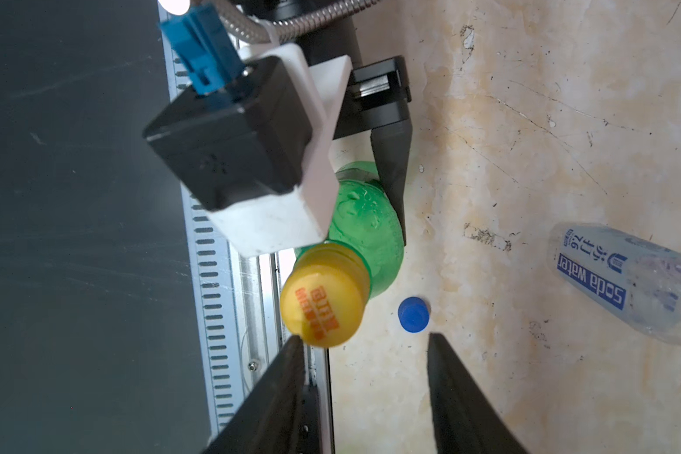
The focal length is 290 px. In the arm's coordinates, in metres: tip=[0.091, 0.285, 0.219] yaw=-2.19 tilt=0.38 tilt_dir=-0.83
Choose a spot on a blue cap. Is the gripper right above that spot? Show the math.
Blue cap: at (414, 314)
Going straight down, the gripper lands at: (351, 220)
Offset right in the picture ≈ 0.068 m
Offset up in the picture ≈ -0.093 m
Picture right, in the arm's axes = (cos(yaw), sin(yaw)) = (cos(-2.19), sin(-2.19)) = (-0.580, -0.814)
Picture up, in the arm's axes = (-sin(yaw), cos(yaw)) = (0.814, -0.580)
Move = offset right * picture right + offset up * picture up = 0.068 * (-0.580, -0.814) + (-0.093) * (0.814, -0.580) = (-0.115, -0.001) m
Target = tip + move = (0.091, 0.285) + (-0.115, -0.001) = (-0.024, 0.284) m
Length of the move = sqrt((-0.115)^2 + (-0.001)^2) = 0.115 m
Lined up (within 0.02 m)? 0.115 >= 0.02, so no
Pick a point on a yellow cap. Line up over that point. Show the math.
Yellow cap: at (324, 298)
Going straight down, the gripper lands at: (351, 220)
Offset right in the picture ≈ -0.014 m
Offset up in the picture ≈ 0.016 m (measured in the arm's xy plane; from this camera angle, the point appears below the landing spot)
Picture right, in the arm's axes = (cos(yaw), sin(yaw)) = (cos(-2.19), sin(-2.19)) = (-0.580, -0.814)
Picture up, in the arm's axes = (-sin(yaw), cos(yaw)) = (0.814, -0.580)
Move = offset right * picture right + offset up * picture up = -0.014 * (-0.580, -0.814) + 0.016 * (0.814, -0.580) = (0.021, 0.002) m
Target = tip + move = (0.091, 0.285) + (0.021, 0.002) = (0.112, 0.287) m
Length of the move = sqrt(0.021^2 + 0.002^2) = 0.021 m
Lined up already (within 0.02 m)? 0.021 >= 0.02, so no
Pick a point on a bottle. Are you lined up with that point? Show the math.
Bottle: at (656, 287)
Going straight down, the gripper lands at: (351, 220)
Offset right in the picture ≈ 0.214 m
Offset up in the picture ≈ -0.023 m
Picture right, in the arm's axes = (cos(yaw), sin(yaw)) = (cos(-2.19), sin(-2.19)) = (-0.580, -0.814)
Picture up, in the arm's axes = (-sin(yaw), cos(yaw)) = (0.814, -0.580)
Move = offset right * picture right + offset up * picture up = 0.214 * (-0.580, -0.814) + (-0.023) * (0.814, -0.580) = (-0.143, -0.161) m
Target = tip + move = (0.091, 0.285) + (-0.143, -0.161) = (-0.052, 0.124) m
Length of the move = sqrt((-0.143)^2 + (-0.161)^2) = 0.215 m
Lined up (within 0.02 m)? 0.215 >= 0.02, so no
